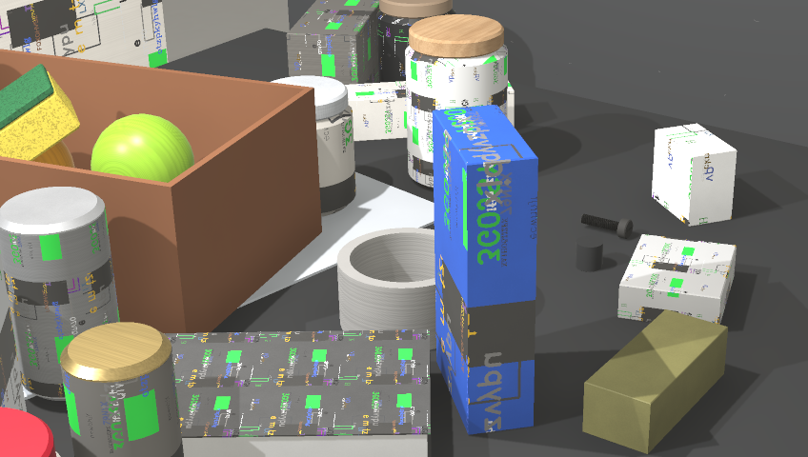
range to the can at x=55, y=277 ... 82.4 cm.
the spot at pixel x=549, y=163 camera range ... 120.4 cm.
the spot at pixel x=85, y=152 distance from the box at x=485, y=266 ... 48.5 cm.
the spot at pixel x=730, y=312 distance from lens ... 95.2 cm.
